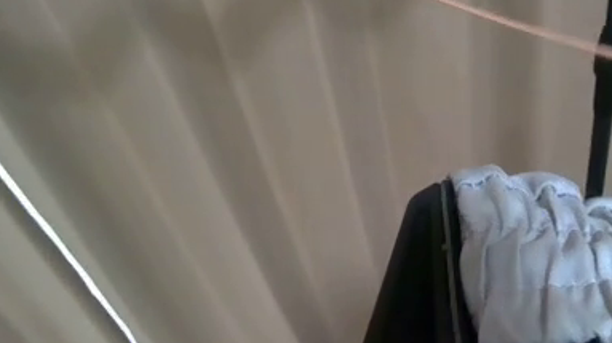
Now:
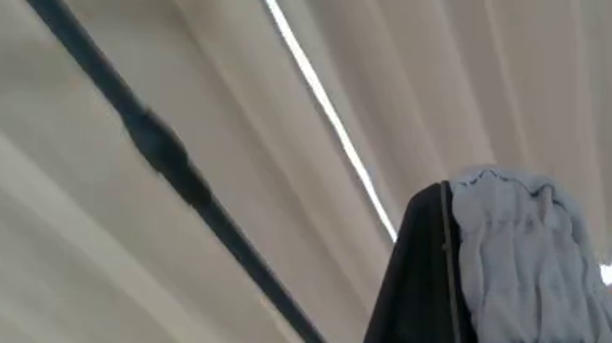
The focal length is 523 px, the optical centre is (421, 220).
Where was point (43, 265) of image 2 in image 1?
out of view
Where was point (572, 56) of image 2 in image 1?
[343, 189]
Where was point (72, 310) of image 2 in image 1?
out of view
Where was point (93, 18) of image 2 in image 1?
out of view
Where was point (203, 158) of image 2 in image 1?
out of view
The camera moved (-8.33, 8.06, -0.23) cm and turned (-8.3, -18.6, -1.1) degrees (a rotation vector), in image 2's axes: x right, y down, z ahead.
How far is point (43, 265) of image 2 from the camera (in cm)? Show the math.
Match in image 1: out of view, so can't triangulate
Estimated depth: about 83.8 cm
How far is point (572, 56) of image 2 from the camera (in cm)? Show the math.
Match in image 1: (343, 189)
Lens distortion: small
Corrected for the turn = (343, 189) rotated by (8.3, 18.6, 1.1) degrees = (516, 111)
Parallax in x = 516 - 572 = -56 px
Pixels from centre = 516 - 421 = 95 px
Depth = (focal length * move right - pixels from centre * move ahead) / parallax = (523 * (-8.33) - 95 * (-0.23)) / (-56) = (-4356.59 - (-21.85)) / (-56) = -4334.74 / (-56) = 77.4 cm
